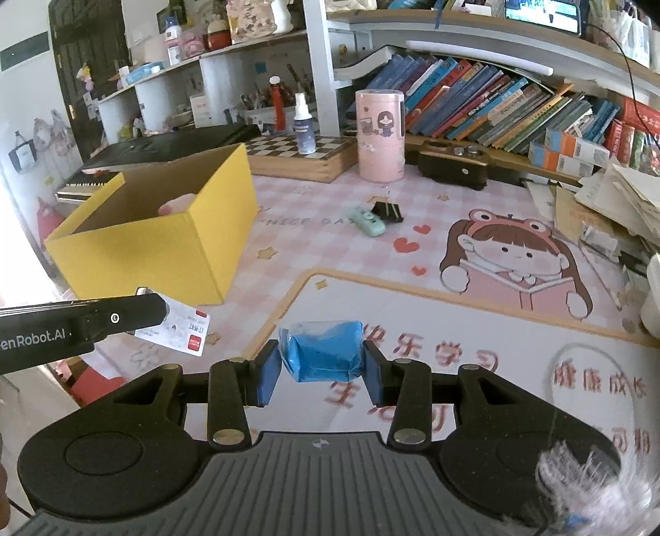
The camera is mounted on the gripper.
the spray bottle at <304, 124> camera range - 50.8 cm
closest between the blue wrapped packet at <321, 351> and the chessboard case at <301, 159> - the blue wrapped packet
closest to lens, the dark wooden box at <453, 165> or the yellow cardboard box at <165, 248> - the yellow cardboard box
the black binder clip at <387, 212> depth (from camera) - 40.5 cm
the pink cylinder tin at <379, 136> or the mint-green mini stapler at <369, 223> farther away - the pink cylinder tin
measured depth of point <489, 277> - 31.9 cm
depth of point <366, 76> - 59.9 cm
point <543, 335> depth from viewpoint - 24.7 cm
